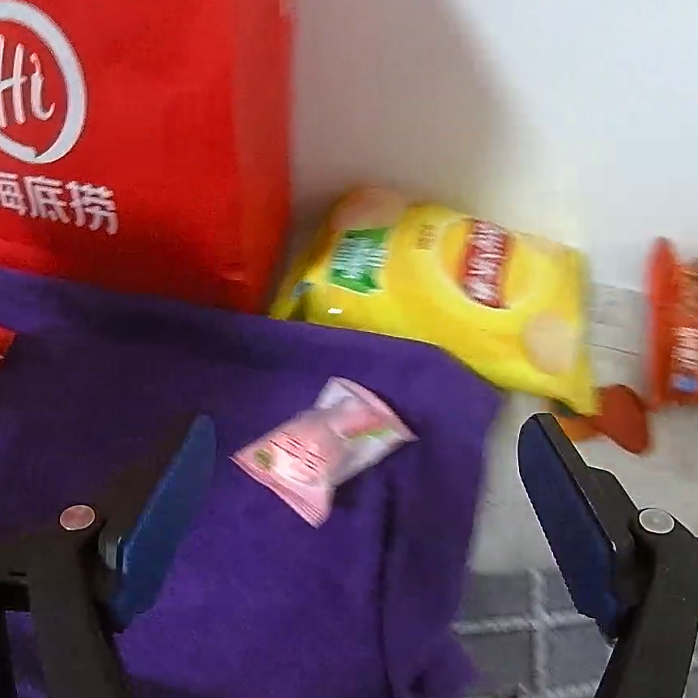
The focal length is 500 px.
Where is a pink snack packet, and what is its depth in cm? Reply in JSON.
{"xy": [350, 429], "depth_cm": 22.1}
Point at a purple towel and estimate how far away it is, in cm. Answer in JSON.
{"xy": [291, 652], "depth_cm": 16.4}
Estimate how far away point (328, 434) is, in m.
0.219
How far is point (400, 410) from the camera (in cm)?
23.5
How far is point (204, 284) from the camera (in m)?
0.240
